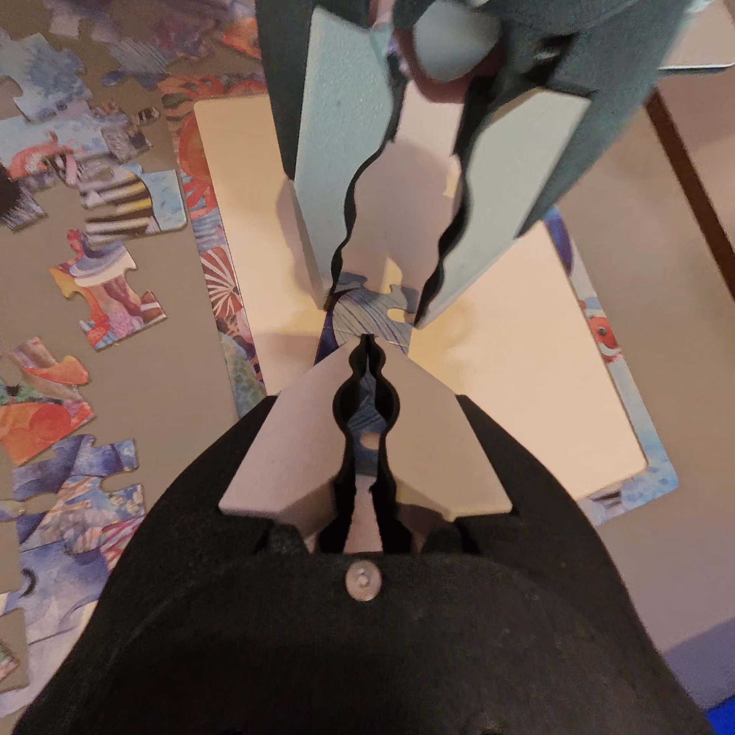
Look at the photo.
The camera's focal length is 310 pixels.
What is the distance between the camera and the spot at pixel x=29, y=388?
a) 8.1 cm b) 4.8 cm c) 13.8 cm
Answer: c)
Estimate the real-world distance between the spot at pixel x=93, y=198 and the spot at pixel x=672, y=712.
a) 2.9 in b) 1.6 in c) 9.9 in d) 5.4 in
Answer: c)
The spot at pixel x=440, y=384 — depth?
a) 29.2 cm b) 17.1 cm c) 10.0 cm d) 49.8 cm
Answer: c)
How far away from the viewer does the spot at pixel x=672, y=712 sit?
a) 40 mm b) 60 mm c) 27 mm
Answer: a)
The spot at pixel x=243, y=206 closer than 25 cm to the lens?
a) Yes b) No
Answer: a)
